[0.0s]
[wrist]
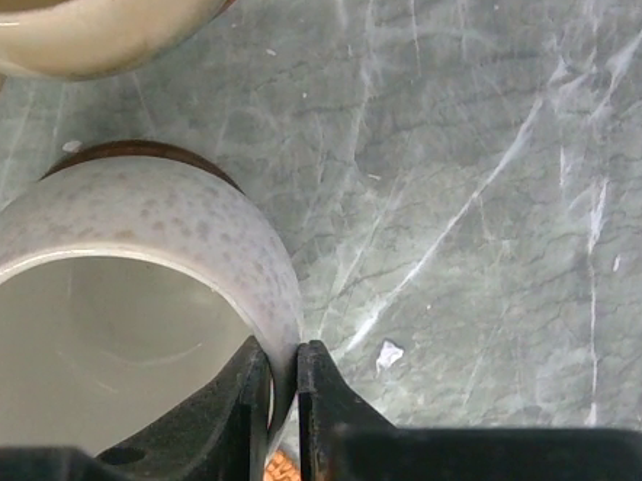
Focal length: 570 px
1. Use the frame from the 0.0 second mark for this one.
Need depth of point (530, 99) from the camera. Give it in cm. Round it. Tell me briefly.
The camera is 22 centimeters from point (530, 99).
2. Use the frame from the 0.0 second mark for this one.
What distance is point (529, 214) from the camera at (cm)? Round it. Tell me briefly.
Point (529, 214) sits about 24 centimeters away.
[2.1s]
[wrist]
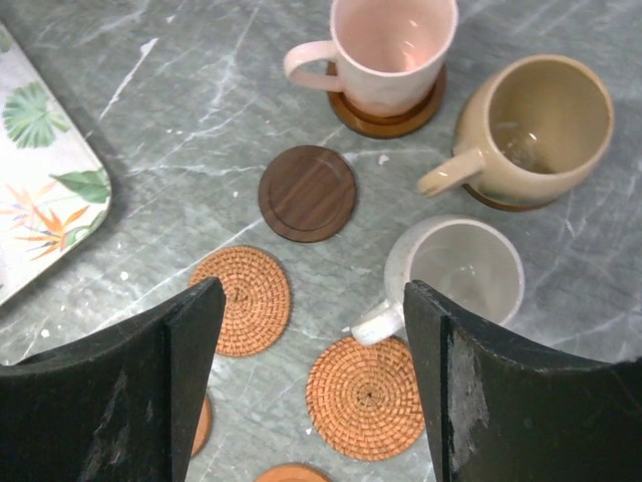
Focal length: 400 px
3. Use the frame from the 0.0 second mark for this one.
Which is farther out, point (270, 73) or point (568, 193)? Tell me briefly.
Point (568, 193) lies farther out.
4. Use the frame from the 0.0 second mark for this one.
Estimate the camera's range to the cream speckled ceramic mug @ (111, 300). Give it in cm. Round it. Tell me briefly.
The cream speckled ceramic mug @ (111, 300) sits about 19 centimeters away.
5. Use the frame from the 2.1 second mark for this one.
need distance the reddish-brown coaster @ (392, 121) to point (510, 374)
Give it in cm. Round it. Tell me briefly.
It comes to 31 centimeters.
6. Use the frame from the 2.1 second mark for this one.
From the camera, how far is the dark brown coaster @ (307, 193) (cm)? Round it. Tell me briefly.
36 centimeters or so.
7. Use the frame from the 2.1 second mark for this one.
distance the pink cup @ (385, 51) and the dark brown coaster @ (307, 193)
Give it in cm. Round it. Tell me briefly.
Straight line: 14 centimeters.
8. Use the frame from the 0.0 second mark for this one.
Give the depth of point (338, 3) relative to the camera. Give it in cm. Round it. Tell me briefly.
It's roughly 20 centimeters from the lens.
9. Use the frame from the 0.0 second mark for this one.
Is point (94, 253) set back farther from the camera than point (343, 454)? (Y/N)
Y
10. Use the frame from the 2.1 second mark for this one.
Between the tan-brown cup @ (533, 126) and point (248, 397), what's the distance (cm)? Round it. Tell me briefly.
My estimate is 34 centimeters.
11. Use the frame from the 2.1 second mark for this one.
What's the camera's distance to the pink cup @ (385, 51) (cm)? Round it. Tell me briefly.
About 35 centimeters from the camera.
